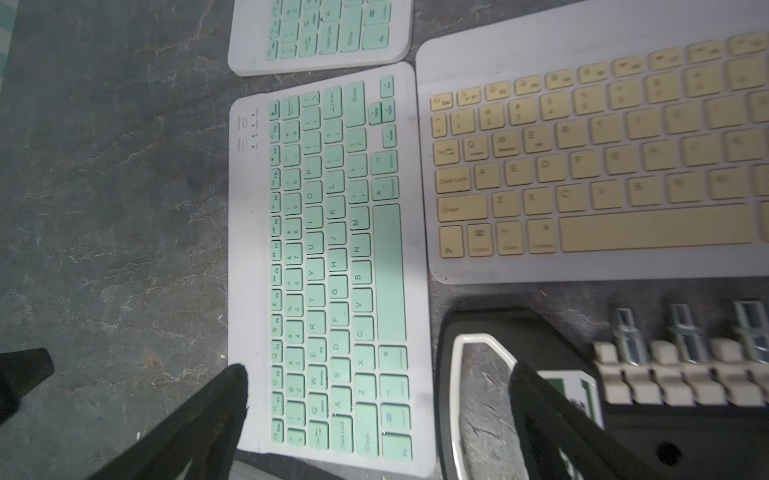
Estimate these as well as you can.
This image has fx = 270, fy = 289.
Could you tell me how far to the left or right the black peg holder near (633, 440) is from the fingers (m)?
0.127 meters to the right.
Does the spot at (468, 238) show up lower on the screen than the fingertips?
No.
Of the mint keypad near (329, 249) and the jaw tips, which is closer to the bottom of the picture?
The jaw tips.
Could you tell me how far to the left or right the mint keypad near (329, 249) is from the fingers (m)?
0.038 meters to the left.
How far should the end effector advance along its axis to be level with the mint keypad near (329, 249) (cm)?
11.0 centimeters.
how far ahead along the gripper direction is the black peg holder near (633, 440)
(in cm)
1.6 centimeters.
